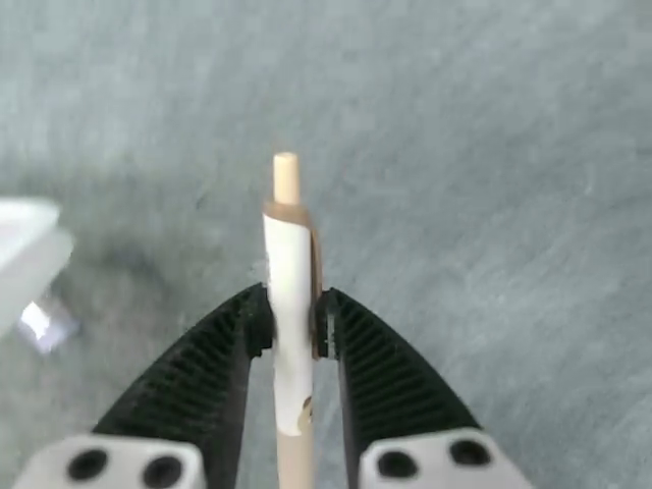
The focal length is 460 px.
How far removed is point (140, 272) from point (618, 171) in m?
0.225

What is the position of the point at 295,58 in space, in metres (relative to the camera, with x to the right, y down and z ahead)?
(-0.010, -0.080, 0.203)

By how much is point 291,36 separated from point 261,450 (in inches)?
7.86

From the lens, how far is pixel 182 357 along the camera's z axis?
10.3cm

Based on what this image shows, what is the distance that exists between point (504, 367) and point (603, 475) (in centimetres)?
8.3

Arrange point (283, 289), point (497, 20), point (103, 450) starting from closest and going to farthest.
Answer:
point (103, 450), point (283, 289), point (497, 20)

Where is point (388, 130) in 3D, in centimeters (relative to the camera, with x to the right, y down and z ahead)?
(3.1, -4.9, 20.7)

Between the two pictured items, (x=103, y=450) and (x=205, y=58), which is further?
(x=205, y=58)

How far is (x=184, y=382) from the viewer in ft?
0.309

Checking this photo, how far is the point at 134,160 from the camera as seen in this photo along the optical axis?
0.211 metres

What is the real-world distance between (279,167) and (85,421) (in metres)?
0.194

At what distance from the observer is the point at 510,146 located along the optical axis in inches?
8.14

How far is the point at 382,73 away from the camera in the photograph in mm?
203

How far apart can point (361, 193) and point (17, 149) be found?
15.9 cm

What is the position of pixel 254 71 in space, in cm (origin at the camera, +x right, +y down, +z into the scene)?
(-2.9, -7.5, 20.4)

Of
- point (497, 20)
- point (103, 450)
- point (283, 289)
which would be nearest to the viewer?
point (103, 450)

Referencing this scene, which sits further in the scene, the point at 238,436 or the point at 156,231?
the point at 156,231

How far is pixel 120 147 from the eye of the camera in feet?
0.691

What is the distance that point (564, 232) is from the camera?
213 mm

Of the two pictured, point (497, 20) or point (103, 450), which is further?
point (497, 20)

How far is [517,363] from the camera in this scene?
0.738ft

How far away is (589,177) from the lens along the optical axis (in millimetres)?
208

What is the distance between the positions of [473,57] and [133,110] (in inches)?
5.97
